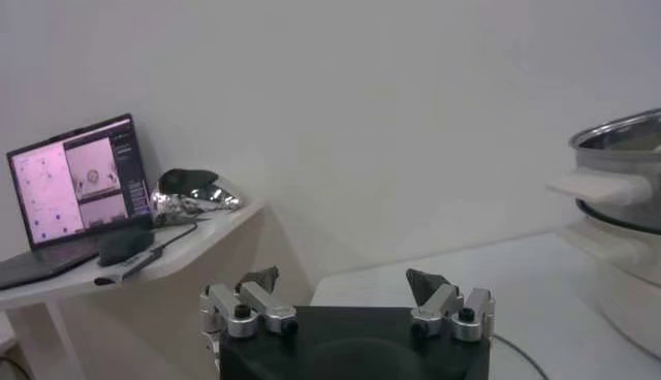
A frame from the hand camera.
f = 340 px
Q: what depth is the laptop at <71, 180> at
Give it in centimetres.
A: 79 centimetres
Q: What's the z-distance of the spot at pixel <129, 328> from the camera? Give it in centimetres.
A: 90 centimetres
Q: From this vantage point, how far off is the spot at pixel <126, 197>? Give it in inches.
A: 30 inches
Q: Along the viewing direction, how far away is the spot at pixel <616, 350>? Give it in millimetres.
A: 367 millimetres
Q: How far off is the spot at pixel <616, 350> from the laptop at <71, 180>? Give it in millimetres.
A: 1030 millimetres
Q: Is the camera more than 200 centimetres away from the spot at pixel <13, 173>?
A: no
